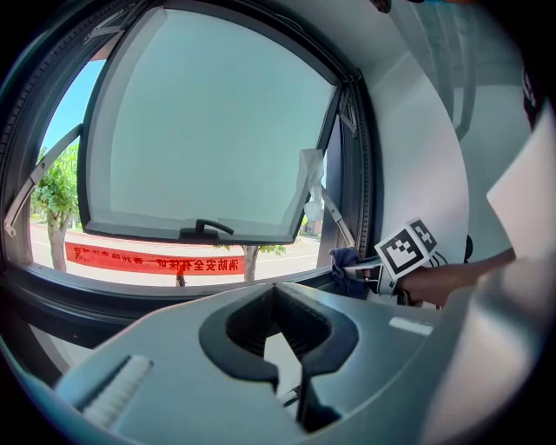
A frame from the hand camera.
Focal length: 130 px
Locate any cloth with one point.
(x=347, y=262)
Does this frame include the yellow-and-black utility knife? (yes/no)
No.
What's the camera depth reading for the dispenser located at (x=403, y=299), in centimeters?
Not in view.
